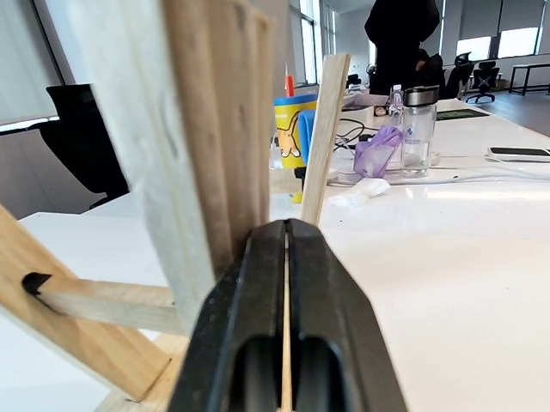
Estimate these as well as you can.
Comparing the point at (461, 236) with the point at (421, 156), the object at greater depth is the point at (421, 156).
Comparing the point at (245, 234) with the point at (411, 272), the object at greater depth is the point at (411, 272).
The camera is separated from the point at (414, 209) by 45.9 cm.
From the point at (133, 288) to the point at (411, 272) it is 29.5 cm.
